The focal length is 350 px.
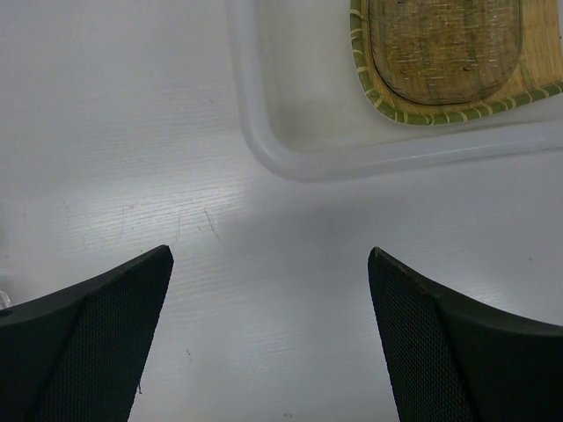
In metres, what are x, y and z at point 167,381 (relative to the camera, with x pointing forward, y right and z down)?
(0.344, -0.114, 0.168)

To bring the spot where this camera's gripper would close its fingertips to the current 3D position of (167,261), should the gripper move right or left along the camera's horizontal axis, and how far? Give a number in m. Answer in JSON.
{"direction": "left", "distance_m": 0.042}

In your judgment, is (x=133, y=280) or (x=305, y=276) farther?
(x=305, y=276)

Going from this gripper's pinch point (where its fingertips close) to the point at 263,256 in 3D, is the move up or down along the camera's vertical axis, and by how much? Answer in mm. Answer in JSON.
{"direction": "down", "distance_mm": 25}

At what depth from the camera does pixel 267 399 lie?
0.353 m

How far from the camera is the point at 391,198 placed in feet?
1.162

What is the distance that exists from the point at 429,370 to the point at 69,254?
0.346 metres

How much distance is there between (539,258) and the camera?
369 millimetres

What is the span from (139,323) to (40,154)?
0.962 feet

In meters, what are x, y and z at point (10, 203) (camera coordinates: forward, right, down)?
(0.326, -0.258, -0.010)

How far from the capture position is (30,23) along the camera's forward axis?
321 millimetres

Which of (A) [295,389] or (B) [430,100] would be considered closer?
(B) [430,100]

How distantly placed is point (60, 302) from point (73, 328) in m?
0.010

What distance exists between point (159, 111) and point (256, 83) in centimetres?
15.6

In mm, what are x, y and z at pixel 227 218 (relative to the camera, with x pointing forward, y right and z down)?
(342, -53, 4)

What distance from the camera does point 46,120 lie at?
325 mm

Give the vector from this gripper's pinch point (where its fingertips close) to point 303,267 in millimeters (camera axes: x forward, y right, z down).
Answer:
(201, 28, 37)

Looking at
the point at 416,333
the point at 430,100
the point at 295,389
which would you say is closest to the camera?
the point at 416,333

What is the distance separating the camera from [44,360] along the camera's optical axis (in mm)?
70

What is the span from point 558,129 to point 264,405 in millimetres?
350

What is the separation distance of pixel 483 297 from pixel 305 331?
19.4 centimetres

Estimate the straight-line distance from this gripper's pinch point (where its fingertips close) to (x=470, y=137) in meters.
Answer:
0.169

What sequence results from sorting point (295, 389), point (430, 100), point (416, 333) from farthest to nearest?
1. point (295, 389)
2. point (430, 100)
3. point (416, 333)

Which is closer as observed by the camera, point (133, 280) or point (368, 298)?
point (133, 280)

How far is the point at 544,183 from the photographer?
0.366 meters

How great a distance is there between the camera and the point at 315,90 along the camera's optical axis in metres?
0.344

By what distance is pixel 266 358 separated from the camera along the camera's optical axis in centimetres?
35.1
